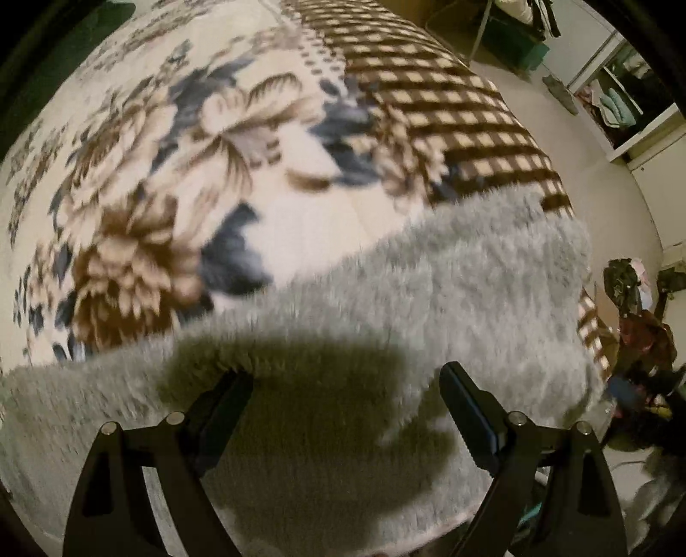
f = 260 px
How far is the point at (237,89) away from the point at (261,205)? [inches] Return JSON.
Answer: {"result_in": 5.2}
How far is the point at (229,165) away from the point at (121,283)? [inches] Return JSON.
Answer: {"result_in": 4.6}
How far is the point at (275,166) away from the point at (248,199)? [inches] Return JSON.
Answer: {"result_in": 1.2}
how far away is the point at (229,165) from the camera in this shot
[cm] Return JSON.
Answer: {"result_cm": 15.5}
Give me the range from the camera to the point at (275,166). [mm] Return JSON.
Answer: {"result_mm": 157}
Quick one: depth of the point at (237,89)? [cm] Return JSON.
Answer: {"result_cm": 16.7}
